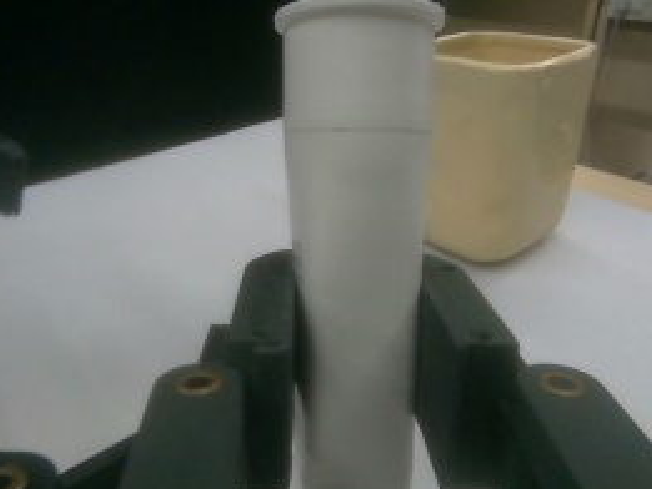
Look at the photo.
Question: Camera-to-tube located at column 360, row 270 range? I need it in meters. A rough figure will do.
Answer: 0.08

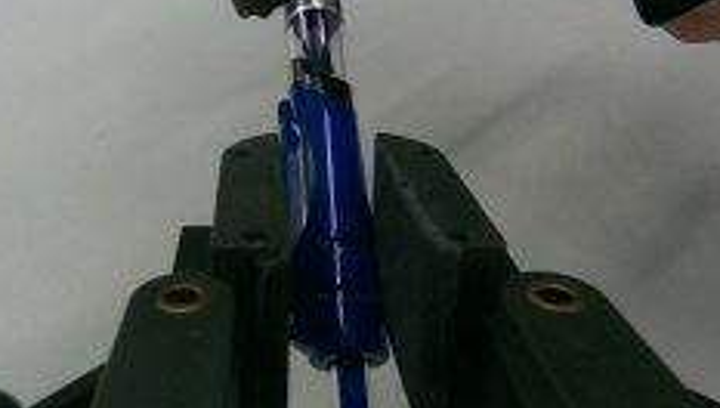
Question: Camera-to-blue pen located at column 329, row 224 range? I need it in meters. A rough figure will do.
Answer: 0.10

